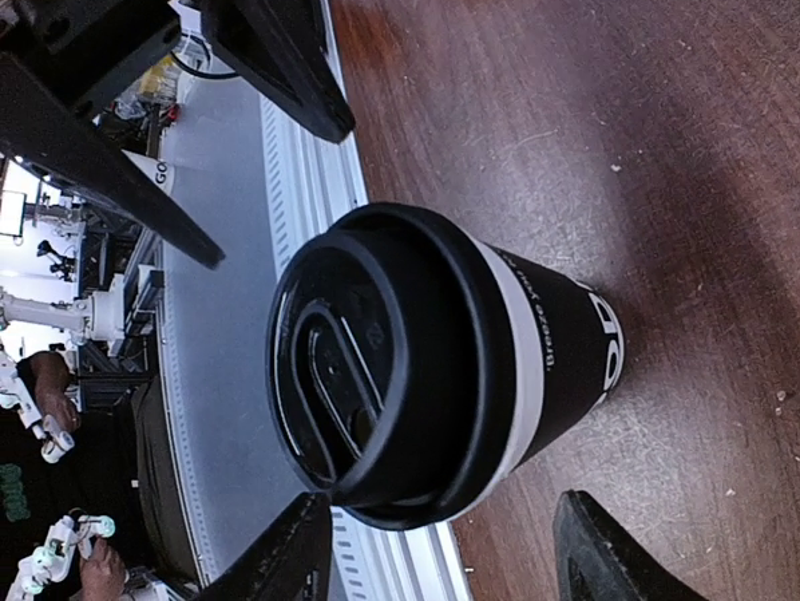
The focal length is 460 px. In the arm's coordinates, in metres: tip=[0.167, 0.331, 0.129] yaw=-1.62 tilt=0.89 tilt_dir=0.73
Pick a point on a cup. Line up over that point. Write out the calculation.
Cup: pixel (432, 356)
Where the gripper would land: (442, 519)
Gap right in the picture ≈ 0.007 m (measured in the arm's xy plane; from this camera angle, the point appears left of the landing spot)
Gap up in the picture ≈ 0.037 m
Picture right, in the arm's axes = (cos(yaw), sin(yaw)) = (cos(-1.62), sin(-1.62)) = (-0.049, -0.999)
Picture up, in the arm's axes = (-sin(yaw), cos(yaw)) = (0.999, -0.049)
Move = gap right · picture right + gap up · picture up = 0.007 · (-0.049, -0.999) + 0.037 · (0.999, -0.049) = (0.037, -0.009) m
New position = tip + move = (0.167, 0.331) + (0.037, -0.009) = (0.204, 0.322) m
Distance to move = √(0.037² + (-0.009)²) = 0.038 m
Lined up before moving (within 0.02 m)? 0.038 ≥ 0.02, so no
